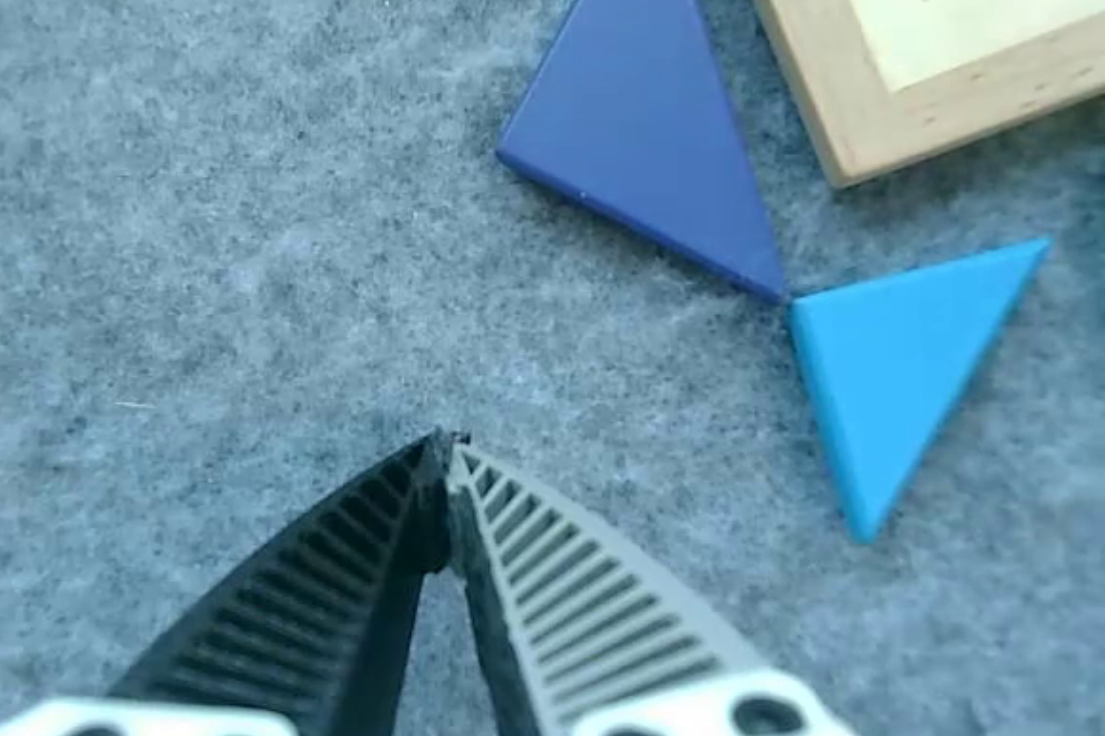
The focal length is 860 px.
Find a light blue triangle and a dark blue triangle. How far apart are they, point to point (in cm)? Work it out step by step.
Light blue triangle: pixel (896, 368), depth ~ 11.4 cm
Dark blue triangle: pixel (648, 122), depth ~ 12.2 cm
Gap across the image ~ 4.6 cm
Depth gap = 12.2 - 11.4 = 0.8 cm
Distance = sqrt(gap across the image**2 + depth gap**2) = sqrt(4.6**2 + 0.8**2) = 4.7 cm
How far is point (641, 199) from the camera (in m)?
0.12
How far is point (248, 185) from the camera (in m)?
0.14
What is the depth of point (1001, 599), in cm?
11.8
